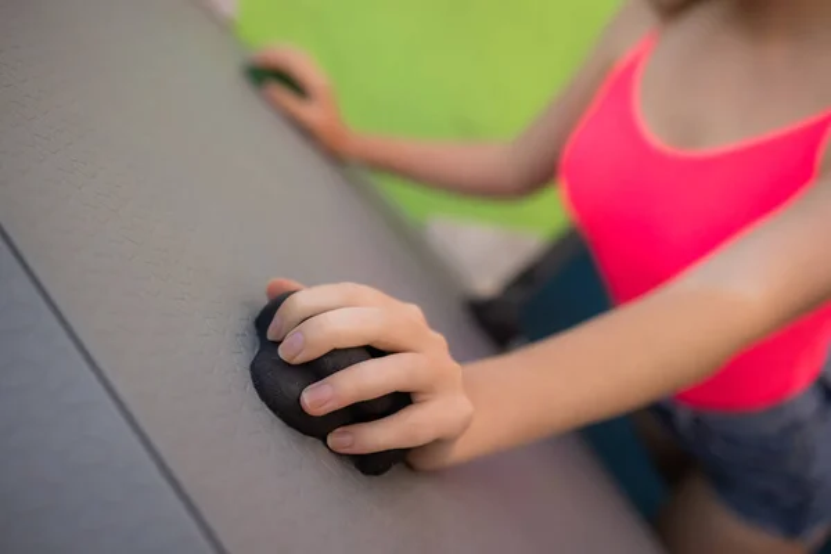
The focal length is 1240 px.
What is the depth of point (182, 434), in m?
0.578
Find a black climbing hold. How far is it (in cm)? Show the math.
Location: (299, 377)
Edges: (255, 327), (403, 459)
Size in the image = √((403 − 255)² + (459 − 327)²) = 198 px
Real size ≈ 10.0 cm
Depth = focal length × real size ÷ size in the image = 1240 × 10.0 ÷ 198 = 62.6 cm
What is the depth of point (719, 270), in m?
0.723
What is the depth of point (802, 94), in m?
0.885
